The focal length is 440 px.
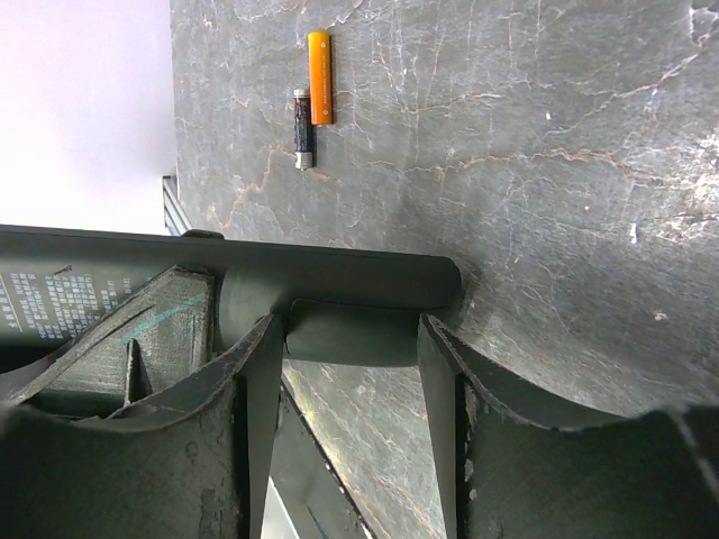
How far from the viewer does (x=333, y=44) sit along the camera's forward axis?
0.696ft

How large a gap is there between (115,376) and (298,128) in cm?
15.1

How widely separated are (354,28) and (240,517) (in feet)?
0.636

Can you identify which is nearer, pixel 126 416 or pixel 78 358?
pixel 126 416

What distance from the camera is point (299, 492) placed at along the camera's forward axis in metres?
0.349

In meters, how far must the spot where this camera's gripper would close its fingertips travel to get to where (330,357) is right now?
0.016

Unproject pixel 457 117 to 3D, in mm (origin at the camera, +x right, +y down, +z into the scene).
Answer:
(36, -54, 155)

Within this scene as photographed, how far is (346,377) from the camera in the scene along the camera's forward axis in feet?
0.848

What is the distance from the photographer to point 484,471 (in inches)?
2.84

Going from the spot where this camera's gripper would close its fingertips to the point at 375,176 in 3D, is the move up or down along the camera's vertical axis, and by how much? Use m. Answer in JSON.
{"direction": "up", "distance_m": 0.061}

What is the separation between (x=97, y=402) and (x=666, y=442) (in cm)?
17.6

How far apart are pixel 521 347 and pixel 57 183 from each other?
594 millimetres

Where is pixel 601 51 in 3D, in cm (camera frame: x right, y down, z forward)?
(6.3, -5.7, 11.2)

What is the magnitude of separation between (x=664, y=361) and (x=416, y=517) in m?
0.157

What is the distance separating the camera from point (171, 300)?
148 mm

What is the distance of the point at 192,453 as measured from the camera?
0.061 meters

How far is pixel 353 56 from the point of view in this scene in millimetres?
201

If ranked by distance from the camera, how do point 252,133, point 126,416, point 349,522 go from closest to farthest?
point 126,416 < point 349,522 < point 252,133

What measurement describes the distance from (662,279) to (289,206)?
21.8 cm

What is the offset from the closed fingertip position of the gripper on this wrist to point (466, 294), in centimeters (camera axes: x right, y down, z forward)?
(4.4, -0.9, 1.7)

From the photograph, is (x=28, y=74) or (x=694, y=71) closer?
(x=694, y=71)

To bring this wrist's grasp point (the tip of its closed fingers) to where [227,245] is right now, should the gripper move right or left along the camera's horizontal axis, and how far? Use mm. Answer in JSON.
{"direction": "left", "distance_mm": 44}

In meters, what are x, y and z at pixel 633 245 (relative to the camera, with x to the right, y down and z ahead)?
(0.072, -0.006, 0.114)

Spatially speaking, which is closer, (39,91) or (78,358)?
(78,358)

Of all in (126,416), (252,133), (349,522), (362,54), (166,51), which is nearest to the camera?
(126,416)

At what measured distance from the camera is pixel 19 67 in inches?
18.05

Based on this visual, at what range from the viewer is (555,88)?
0.406ft
